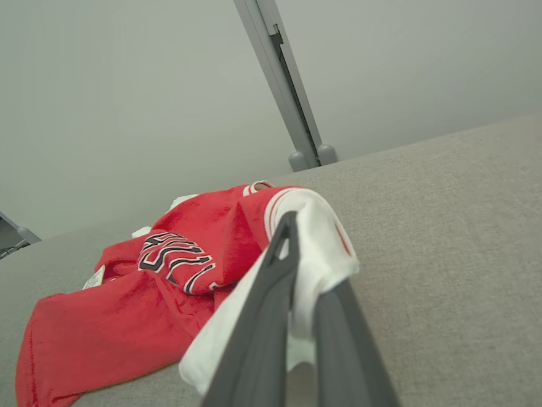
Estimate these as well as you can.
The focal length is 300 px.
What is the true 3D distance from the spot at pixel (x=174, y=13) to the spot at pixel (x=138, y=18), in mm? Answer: I get 72mm.
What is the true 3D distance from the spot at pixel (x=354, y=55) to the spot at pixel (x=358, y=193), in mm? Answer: I get 350mm.
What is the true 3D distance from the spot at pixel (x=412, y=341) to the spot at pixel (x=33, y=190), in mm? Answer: I get 1078mm.
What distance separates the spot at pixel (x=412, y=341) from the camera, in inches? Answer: I'd say 7.2in.
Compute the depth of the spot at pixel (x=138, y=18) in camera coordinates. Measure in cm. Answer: The camera is 57.1cm from the spot at pixel (x=138, y=18).
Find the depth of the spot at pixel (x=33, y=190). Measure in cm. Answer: Estimated at 92.7cm.
